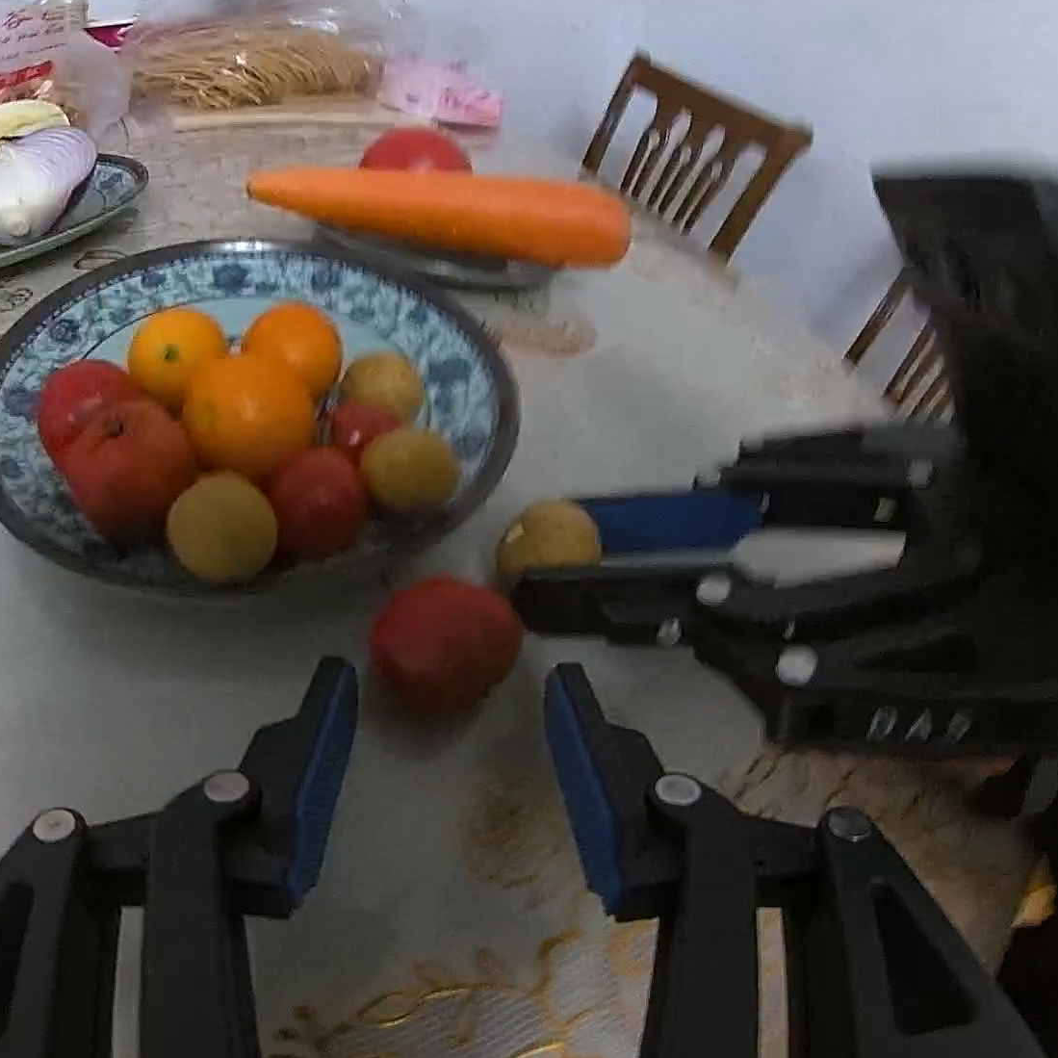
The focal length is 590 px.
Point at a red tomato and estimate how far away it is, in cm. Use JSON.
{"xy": [446, 639], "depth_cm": 11.6}
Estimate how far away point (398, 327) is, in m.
0.22
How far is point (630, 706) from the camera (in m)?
0.14
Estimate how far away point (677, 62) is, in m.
1.00
